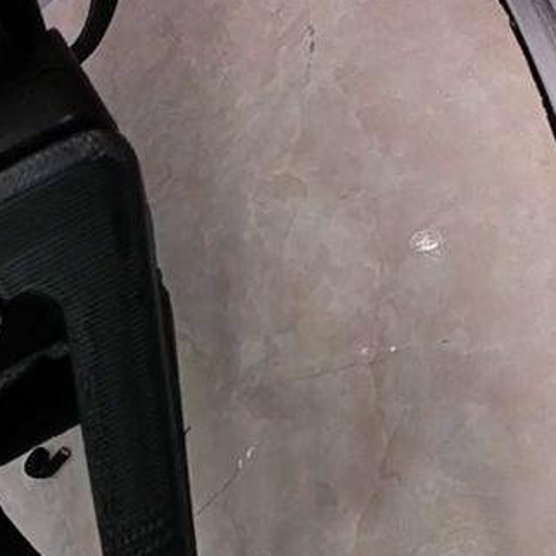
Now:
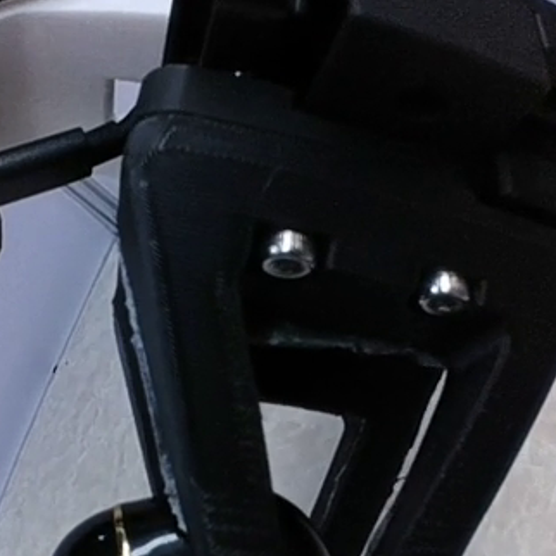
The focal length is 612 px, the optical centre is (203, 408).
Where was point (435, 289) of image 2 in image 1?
moved
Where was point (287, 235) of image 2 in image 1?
moved
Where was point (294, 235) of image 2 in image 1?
moved
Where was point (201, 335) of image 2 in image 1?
moved
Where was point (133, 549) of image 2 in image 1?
moved
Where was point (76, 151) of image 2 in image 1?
moved
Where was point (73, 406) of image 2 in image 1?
out of view
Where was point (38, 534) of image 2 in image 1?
out of view
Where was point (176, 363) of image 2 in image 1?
moved
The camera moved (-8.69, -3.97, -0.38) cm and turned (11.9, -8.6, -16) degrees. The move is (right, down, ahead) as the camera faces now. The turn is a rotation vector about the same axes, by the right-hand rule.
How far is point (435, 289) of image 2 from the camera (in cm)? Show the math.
Match in image 1: it moved, so can't triangulate
Estimated depth ≈ 7.0 cm
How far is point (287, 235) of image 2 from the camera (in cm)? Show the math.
Match in image 1: it moved, so can't triangulate
Estimated depth ≈ 6.7 cm
